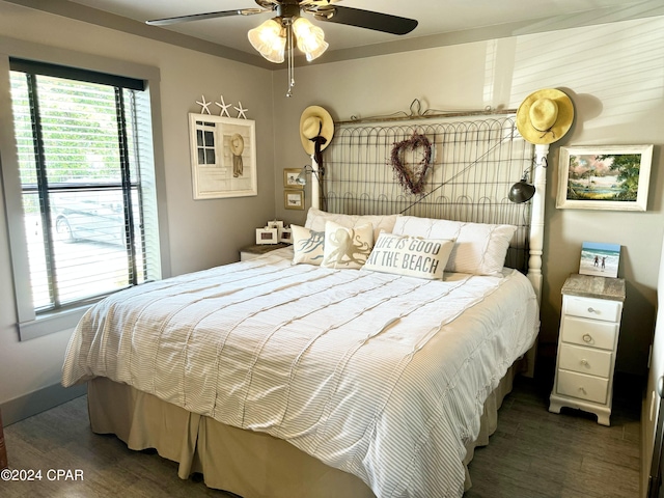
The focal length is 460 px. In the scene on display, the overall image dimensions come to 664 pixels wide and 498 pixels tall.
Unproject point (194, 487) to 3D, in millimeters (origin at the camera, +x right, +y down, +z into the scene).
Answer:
(-647, 1121, 2160)

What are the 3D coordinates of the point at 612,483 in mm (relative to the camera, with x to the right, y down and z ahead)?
(1335, 1118, 2182)

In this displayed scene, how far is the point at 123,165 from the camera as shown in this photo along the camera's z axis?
3.26 meters

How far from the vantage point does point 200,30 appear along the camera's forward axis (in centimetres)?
341

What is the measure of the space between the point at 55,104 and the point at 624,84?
11.7 ft

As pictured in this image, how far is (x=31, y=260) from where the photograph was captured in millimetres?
2783

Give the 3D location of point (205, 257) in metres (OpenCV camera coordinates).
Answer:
(-1.06, 0.07, 3.85)

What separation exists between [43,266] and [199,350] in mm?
1494

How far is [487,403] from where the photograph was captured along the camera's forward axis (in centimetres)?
243

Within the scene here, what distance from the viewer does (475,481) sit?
2.18 m

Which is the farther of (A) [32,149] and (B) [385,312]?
(A) [32,149]

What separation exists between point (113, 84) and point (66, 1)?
0.52 metres

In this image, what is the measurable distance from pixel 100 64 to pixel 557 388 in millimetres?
3512

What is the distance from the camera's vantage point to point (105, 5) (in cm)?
286

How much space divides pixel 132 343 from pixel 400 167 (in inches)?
95.0

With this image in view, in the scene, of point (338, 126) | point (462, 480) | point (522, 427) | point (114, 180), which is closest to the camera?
point (462, 480)

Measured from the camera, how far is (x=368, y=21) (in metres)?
1.96

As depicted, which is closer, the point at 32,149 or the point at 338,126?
the point at 32,149

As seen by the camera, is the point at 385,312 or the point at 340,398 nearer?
the point at 340,398

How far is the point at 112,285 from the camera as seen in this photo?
10.8 feet

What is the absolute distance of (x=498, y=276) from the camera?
295 cm

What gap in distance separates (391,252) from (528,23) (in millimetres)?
1839

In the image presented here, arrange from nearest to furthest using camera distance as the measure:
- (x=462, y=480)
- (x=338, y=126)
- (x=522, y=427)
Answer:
1. (x=462, y=480)
2. (x=522, y=427)
3. (x=338, y=126)
